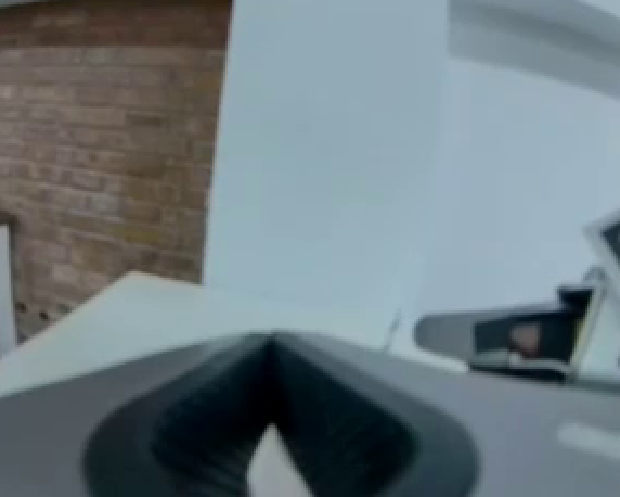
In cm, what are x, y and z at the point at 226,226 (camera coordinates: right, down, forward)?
(-15.4, -3.7, 59.0)

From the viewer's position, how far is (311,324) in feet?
1.91

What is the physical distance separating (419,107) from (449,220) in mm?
333

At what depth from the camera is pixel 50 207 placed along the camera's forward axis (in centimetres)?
76.1

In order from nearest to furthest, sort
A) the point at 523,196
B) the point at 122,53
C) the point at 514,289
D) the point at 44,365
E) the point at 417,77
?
the point at 44,365 < the point at 417,77 < the point at 122,53 < the point at 523,196 < the point at 514,289

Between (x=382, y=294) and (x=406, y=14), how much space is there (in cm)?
52.3

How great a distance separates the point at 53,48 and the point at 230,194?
73.8 cm

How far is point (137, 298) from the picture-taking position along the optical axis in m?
0.53

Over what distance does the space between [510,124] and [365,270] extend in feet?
1.73

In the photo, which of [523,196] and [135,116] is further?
[523,196]

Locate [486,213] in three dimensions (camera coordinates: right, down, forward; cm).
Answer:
(44.0, -7.1, 77.6)

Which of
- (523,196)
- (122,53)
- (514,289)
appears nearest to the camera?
(122,53)

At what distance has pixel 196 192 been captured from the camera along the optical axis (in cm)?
75.6

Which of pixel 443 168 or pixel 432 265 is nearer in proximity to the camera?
pixel 443 168

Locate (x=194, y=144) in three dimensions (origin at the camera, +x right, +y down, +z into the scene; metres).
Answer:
(-0.281, -0.247, 0.724)

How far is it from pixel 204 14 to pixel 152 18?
5.73 inches

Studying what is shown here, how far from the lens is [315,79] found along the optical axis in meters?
0.52

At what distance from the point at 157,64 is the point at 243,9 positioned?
326 mm

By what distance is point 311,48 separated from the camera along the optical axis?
0.50 m

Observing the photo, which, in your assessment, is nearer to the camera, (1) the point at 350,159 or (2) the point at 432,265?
(1) the point at 350,159

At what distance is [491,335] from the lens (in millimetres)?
180

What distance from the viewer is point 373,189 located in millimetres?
576

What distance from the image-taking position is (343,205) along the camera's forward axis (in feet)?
1.91
